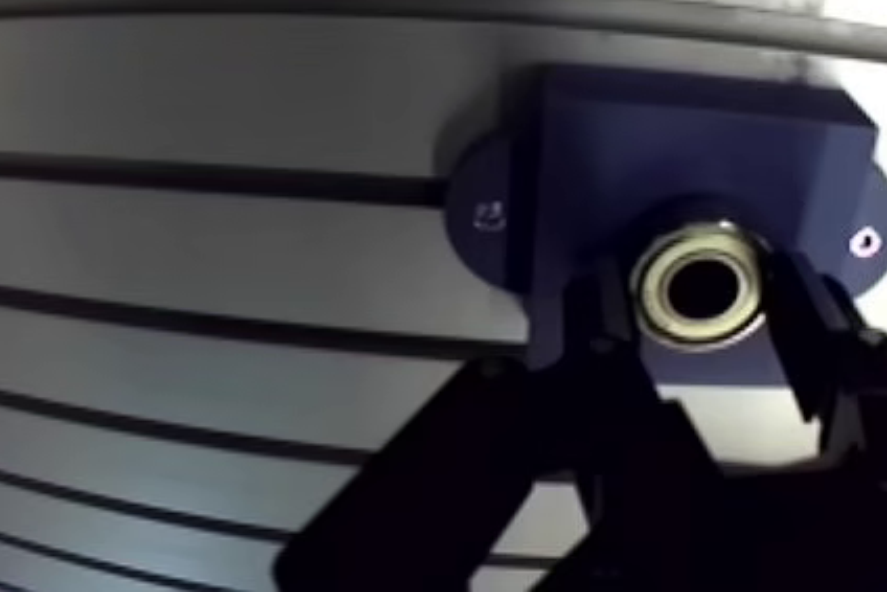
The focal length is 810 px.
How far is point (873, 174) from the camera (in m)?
0.193
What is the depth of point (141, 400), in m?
0.241
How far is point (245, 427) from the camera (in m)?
0.244
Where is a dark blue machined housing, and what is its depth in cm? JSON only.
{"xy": [630, 147], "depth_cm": 17.0}
